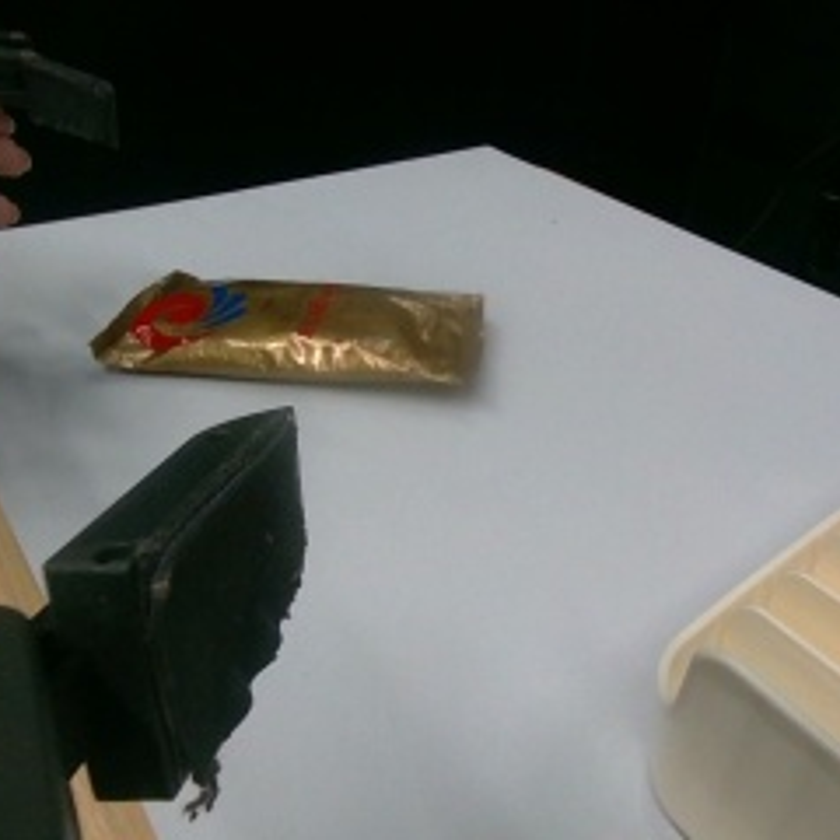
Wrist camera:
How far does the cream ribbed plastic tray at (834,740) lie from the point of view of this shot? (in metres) 0.153m
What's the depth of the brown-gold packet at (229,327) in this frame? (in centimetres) 39.5cm
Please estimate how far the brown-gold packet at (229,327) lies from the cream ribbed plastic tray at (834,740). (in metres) 0.342m
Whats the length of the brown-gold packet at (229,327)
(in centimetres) 19.4cm
